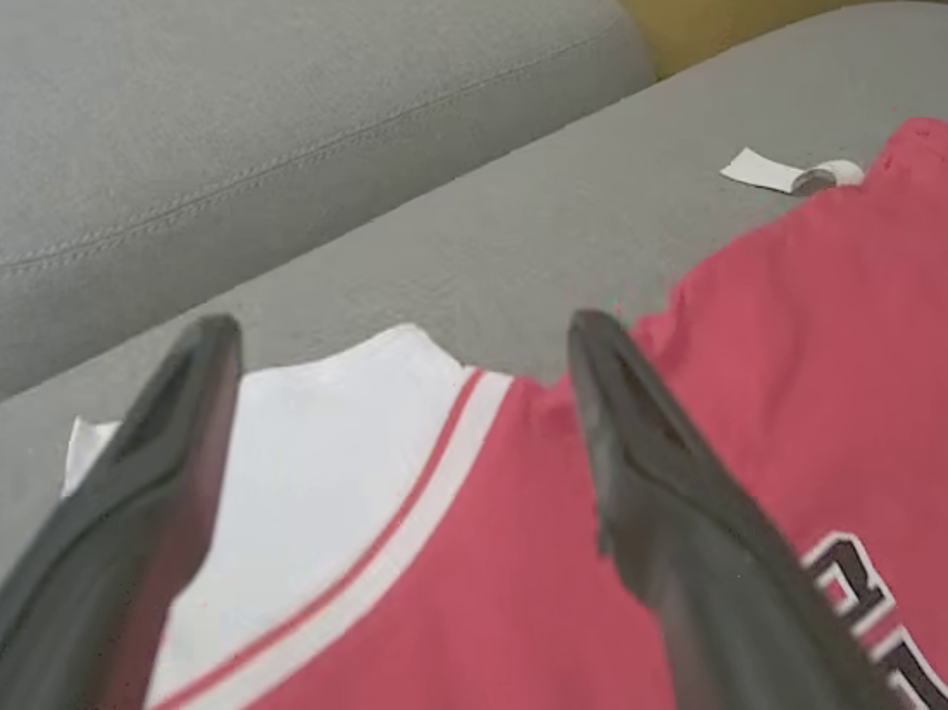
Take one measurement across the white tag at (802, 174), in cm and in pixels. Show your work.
Real span ≈ 5.7 cm
Edges: (727, 167), (860, 181)
Span in the image = √((860 − 727)² + (181 − 167)²) = 134 px
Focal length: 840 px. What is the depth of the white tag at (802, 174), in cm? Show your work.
Depth = focal length × real span / span in the image = 840 × 5.7 / 134 = 35.7 cm
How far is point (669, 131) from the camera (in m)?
0.43
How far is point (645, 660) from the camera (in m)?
0.21
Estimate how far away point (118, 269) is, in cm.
44.7
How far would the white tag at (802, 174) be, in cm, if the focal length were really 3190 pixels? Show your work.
Depth = focal length × real span / span in the image = 3190 × 5.7 / 134 = 135.7 cm
